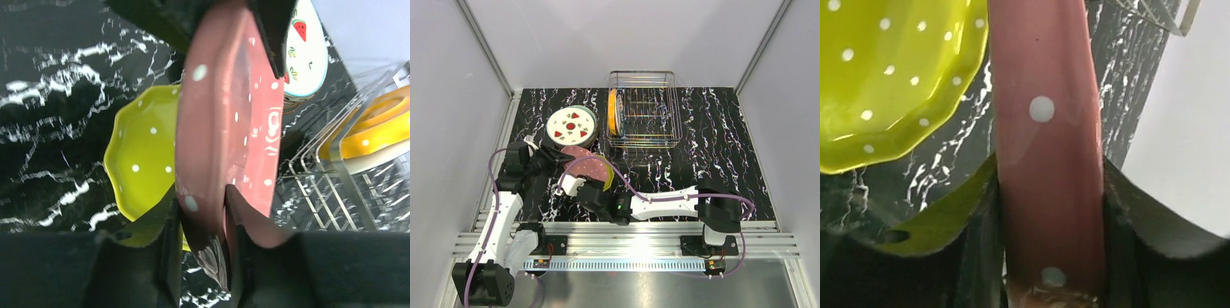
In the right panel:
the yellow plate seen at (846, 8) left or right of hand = Left.
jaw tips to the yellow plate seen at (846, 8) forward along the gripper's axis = 11.3 cm.
